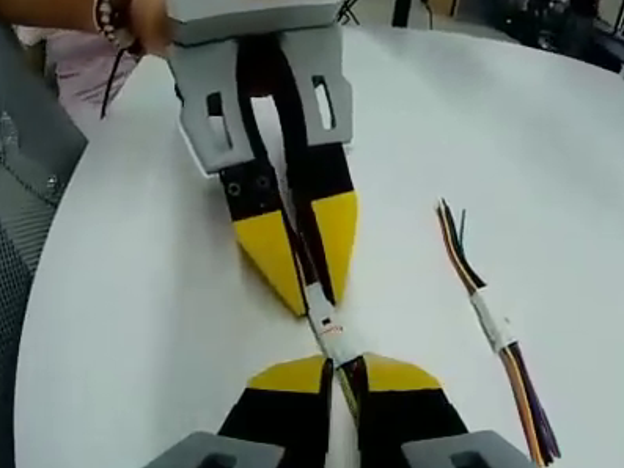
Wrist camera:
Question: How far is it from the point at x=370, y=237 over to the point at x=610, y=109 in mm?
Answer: 550 millimetres

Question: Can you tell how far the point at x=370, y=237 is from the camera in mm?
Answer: 180 millimetres

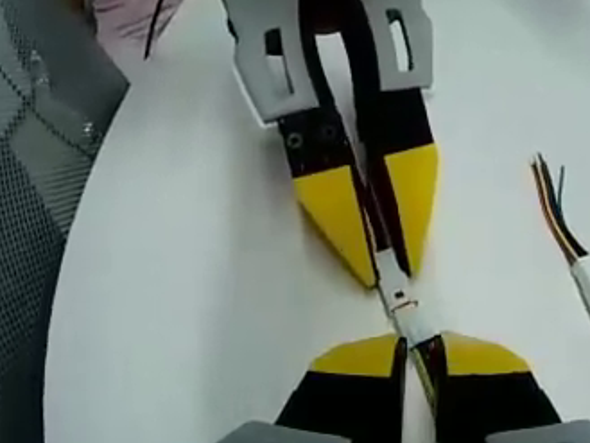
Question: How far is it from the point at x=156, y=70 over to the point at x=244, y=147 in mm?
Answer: 143 millimetres

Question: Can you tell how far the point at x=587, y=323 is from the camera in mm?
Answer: 115 millimetres

